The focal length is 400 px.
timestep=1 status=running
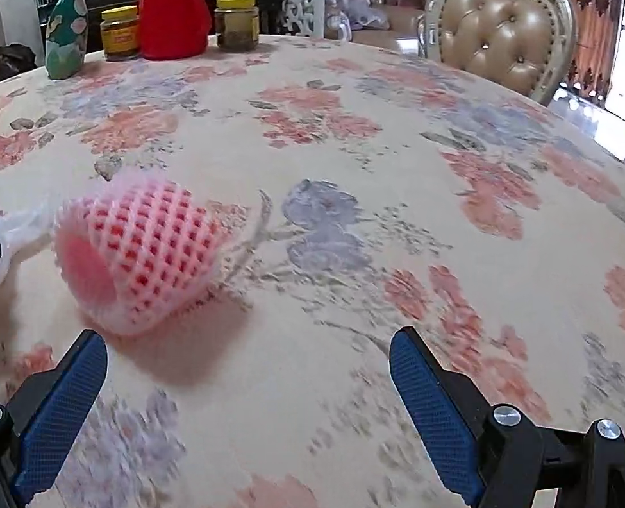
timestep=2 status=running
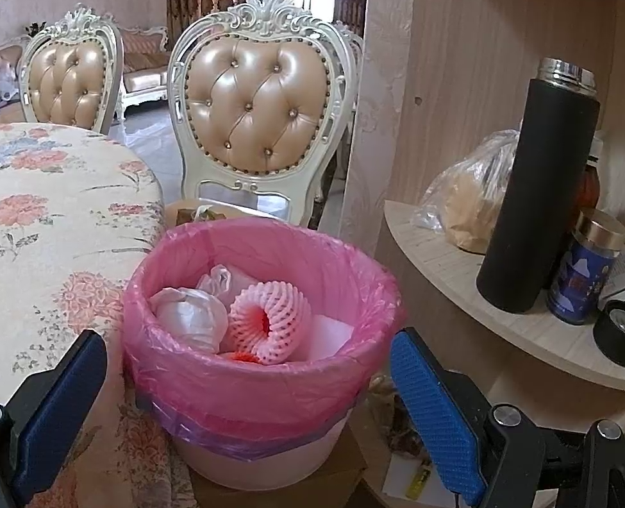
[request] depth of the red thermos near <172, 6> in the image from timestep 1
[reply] Roughly 59.4 centimetres
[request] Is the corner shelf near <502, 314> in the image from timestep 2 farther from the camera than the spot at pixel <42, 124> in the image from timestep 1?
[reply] No
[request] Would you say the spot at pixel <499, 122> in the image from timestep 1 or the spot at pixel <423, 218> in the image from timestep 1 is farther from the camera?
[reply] The spot at pixel <499, 122> in the image from timestep 1
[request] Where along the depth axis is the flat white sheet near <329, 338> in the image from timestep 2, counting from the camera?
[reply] Roughly 40.0 centimetres
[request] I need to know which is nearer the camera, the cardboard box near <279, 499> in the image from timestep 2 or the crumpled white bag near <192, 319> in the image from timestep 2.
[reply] The crumpled white bag
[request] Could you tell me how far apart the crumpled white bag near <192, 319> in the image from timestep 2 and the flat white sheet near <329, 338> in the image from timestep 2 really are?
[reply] Roughly 14.2 centimetres
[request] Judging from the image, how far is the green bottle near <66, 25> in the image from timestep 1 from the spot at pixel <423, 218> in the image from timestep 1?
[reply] Roughly 69.1 centimetres
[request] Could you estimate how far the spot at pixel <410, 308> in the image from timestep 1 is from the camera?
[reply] Roughly 23.0 centimetres
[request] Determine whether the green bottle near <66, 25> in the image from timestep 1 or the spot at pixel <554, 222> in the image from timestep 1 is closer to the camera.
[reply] The spot at pixel <554, 222> in the image from timestep 1
